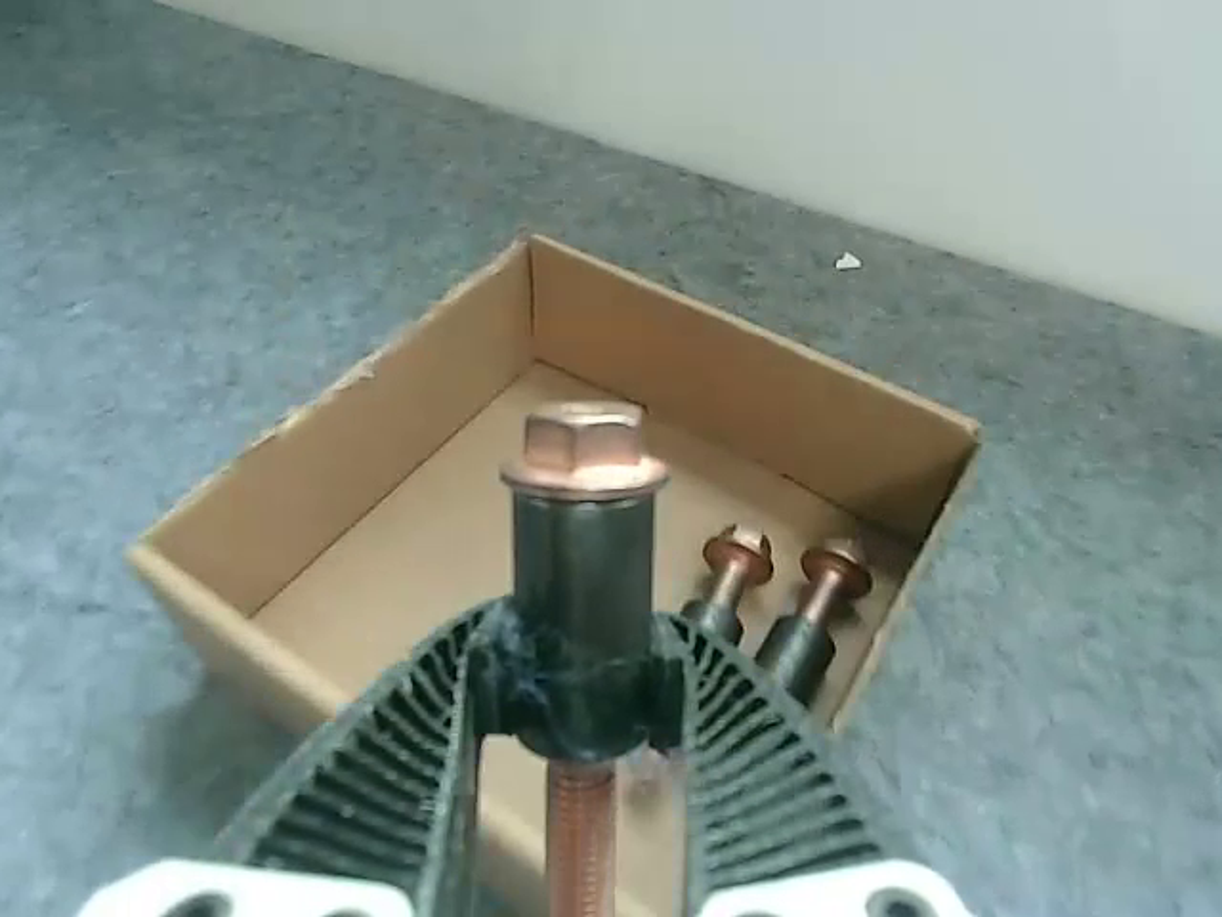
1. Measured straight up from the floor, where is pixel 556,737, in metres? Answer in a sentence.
Relative to the floor, the height of pixel 556,737 is 0.113 m.
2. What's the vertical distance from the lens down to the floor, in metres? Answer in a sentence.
The camera is 0.213 m above the floor.
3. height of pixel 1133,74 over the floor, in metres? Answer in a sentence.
Measured up from the floor, pixel 1133,74 is at 0.083 m.
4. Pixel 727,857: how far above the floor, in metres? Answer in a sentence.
Relative to the floor, the height of pixel 727,857 is 0.129 m.
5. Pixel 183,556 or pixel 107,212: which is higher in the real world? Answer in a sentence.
The one that's higher is pixel 183,556.
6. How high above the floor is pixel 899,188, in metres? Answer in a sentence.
Measured up from the floor, pixel 899,188 is at 0.018 m.
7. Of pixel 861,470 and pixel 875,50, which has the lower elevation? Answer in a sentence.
Of pixel 861,470 and pixel 875,50, pixel 861,470 is lower.
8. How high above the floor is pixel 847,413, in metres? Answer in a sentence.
Measured up from the floor, pixel 847,413 is at 0.040 m.
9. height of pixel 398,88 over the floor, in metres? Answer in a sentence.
Relative to the floor, the height of pixel 398,88 is 0.000 m.
